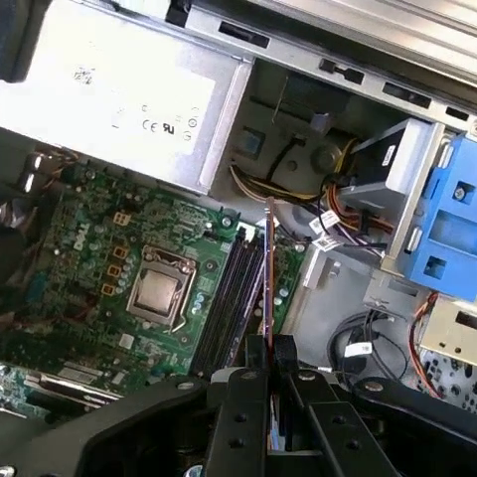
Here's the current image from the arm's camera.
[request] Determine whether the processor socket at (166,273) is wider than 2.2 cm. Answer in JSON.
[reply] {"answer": true}
